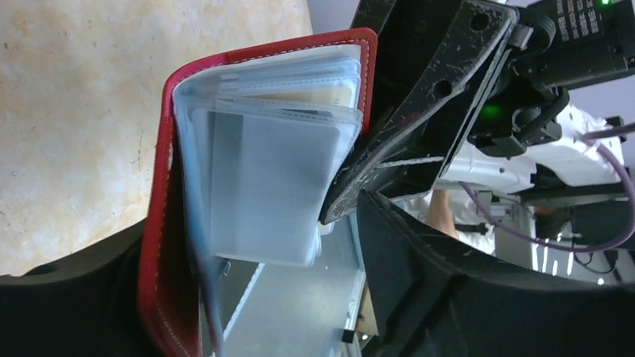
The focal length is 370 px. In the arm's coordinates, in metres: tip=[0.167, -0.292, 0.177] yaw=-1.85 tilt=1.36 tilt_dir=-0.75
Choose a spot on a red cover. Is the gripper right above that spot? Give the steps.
Red cover: pixel (169, 313)
Where the gripper would land: (33, 206)
Gap right in the picture ≈ -0.066 m, after correcting for the viewing angle (in raw pixels, the point is right of the landing spot)
Gap up in the picture ≈ -0.029 m
Picture right, in the arm's axes = (cos(yaw), sin(yaw)) = (cos(-1.85), sin(-1.85)) = (-0.276, -0.961)
Picture up, in the arm's axes = (-sin(yaw), cos(yaw)) = (0.961, -0.276)
Move = gap right · picture right + gap up · picture up = -0.066 · (-0.276, -0.961) + (-0.029) · (0.961, -0.276) = (-0.010, 0.071) m
Target = tip + move = (0.167, -0.292) + (-0.010, 0.071) = (0.157, -0.221) m
Length of the move = √((-0.010)² + 0.071²) = 0.072 m
Lined up (within 0.02 m)? 0.072 ≥ 0.02, so no
